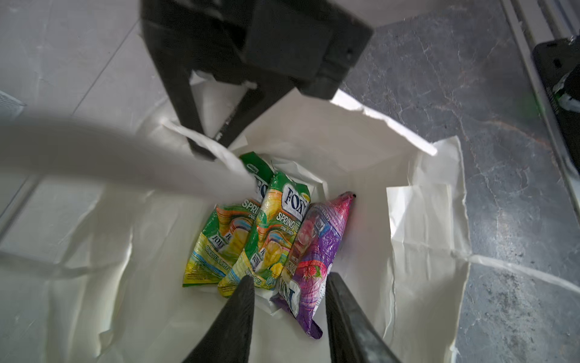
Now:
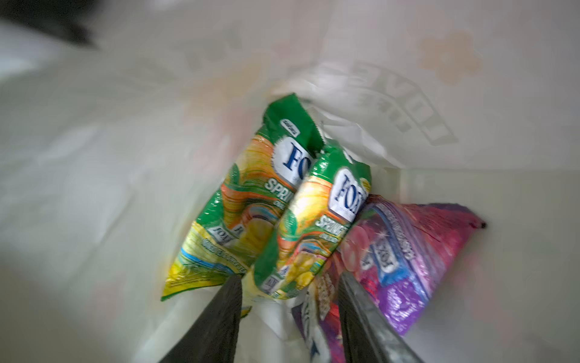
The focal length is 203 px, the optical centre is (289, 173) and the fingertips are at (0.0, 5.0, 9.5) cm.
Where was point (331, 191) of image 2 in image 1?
[282, 197]
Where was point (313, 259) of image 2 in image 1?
[280, 250]
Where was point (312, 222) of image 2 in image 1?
[274, 216]
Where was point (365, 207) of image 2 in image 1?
[308, 210]
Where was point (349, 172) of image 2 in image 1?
[291, 186]
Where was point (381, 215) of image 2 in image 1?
[316, 209]
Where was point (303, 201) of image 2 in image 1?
[266, 204]
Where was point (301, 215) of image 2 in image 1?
[267, 211]
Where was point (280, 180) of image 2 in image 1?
[251, 199]
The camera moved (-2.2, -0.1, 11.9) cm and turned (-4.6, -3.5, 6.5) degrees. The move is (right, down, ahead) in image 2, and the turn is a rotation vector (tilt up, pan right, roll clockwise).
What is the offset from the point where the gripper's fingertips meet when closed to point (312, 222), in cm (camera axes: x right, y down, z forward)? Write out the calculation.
In image 1: (274, 216)
Lens distortion: small, but non-square pixels can throw off triangulation
Depth by eye ≈ 16.7 cm
Right of the camera ≈ 1.9 cm
Down from the camera ≈ 3.8 cm
Offset = (right, down, depth) - fingertips = (1.9, 3.8, 16.7) - (0.0, 5.0, 9.5) = (1.9, -1.2, 7.2) cm
Is that point where the fingertips would close? no
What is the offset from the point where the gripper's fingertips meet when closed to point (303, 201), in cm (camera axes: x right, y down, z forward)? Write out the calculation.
In image 1: (266, 204)
Lens distortion: small
With the camera's turn undone = (266, 204) rotated by (4.6, 3.5, -6.5) degrees = (281, 189)
Disparity in x = 281 - 303 = -22 px
Pixels from centre = 281 - 289 = -8 px
Depth = (focal length × move right - pixels from centre × move ahead) / disparity = (203 × (-2.2) - (-8) × 11.9) / (-22) = (-446.6 - (-95.2)) / (-22) = -351.4 / (-22) = 16.0 cm
Right of the camera = (x - centre x) × depth / focal length = (303 - 289) × 16.0 / 203 = 1.1 cm
Down from the camera = (y - centre y) × depth / focal length = (201 - 173) × 16.0 / 203 = 2.2 cm
Offset = (right, down, depth) - fingertips = (1.1, 2.2, 16.0) - (0.0, 5.0, 9.5) = (1.1, -2.8, 6.5) cm
Is that point where the fingertips would close? no
